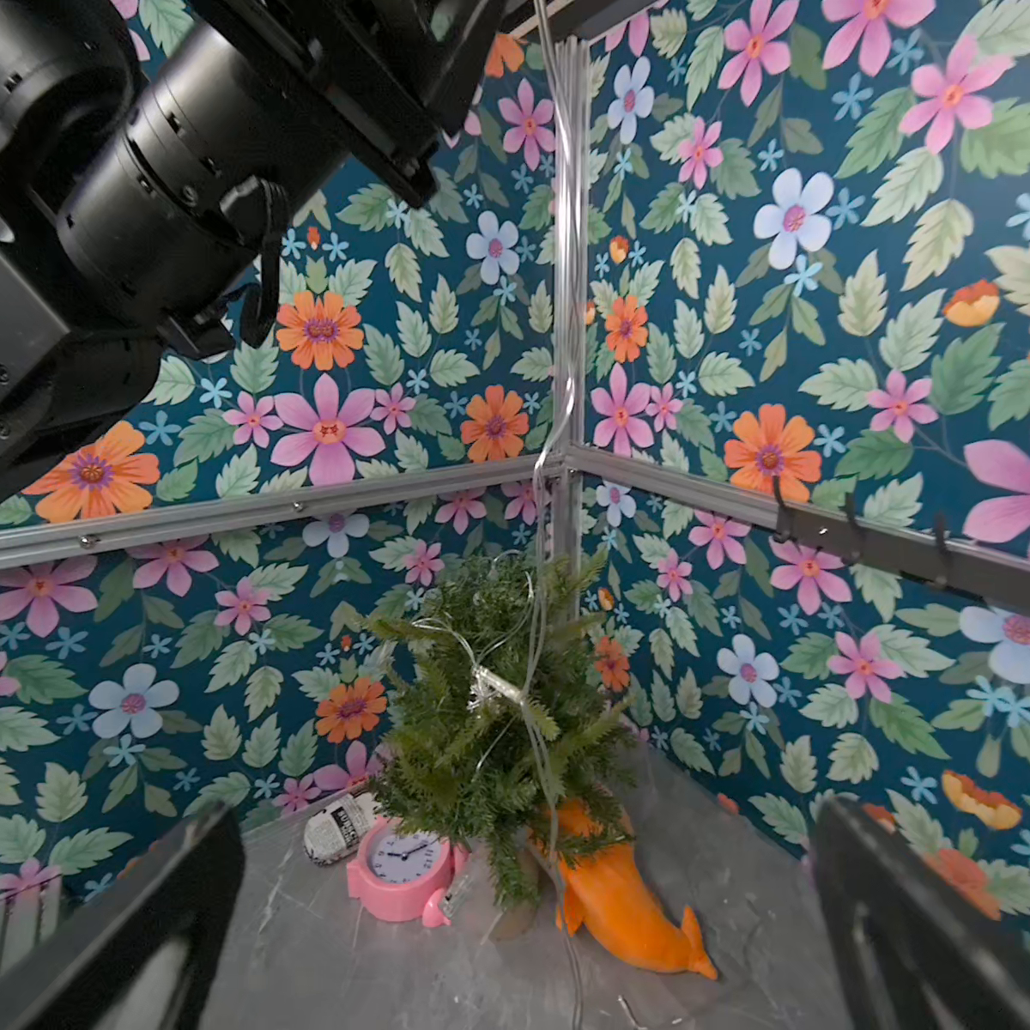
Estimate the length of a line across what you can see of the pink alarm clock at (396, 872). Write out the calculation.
Real size ≈ 11.1 cm
Opposite edges: (352, 858), (446, 889)
Apparent size = sqrt((446 - 352)^2 + (889 - 858)^2) = 99 px
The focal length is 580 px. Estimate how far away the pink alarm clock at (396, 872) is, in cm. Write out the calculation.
Distance from the camera = focal length * real size / apparent size = 580 * 11.1 / 99 = 65.0 cm
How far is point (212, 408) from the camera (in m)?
0.654
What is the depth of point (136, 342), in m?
0.245
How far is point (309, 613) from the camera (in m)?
0.781
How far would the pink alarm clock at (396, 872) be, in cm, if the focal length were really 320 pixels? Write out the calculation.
Distance from the camera = focal length * real size / apparent size = 320 * 11.1 / 99 = 35.9 cm
